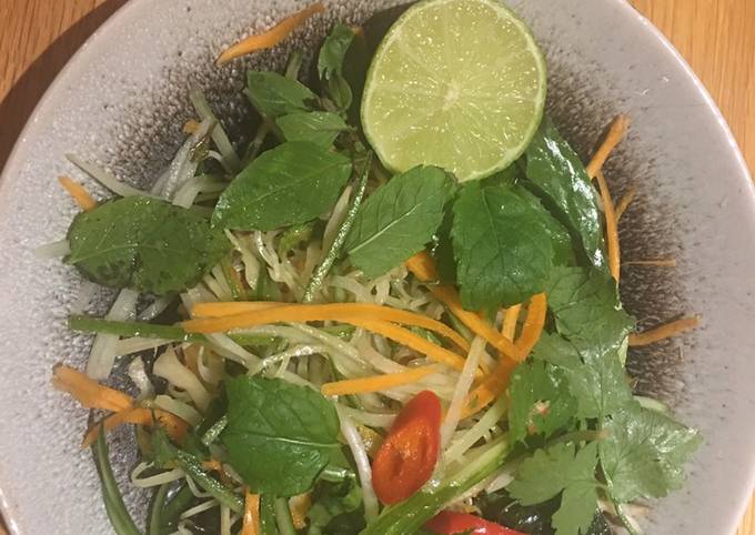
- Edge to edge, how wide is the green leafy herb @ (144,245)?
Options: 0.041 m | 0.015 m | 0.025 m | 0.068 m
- 0.025 m
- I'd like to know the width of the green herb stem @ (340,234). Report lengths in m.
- 0.003 m
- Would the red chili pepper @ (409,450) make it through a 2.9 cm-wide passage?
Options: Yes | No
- Yes
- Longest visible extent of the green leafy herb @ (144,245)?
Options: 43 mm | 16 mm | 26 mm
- 43 mm
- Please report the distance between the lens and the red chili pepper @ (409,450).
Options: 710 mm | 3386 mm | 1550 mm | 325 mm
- 325 mm
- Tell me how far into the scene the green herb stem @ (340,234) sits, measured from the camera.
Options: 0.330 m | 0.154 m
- 0.330 m
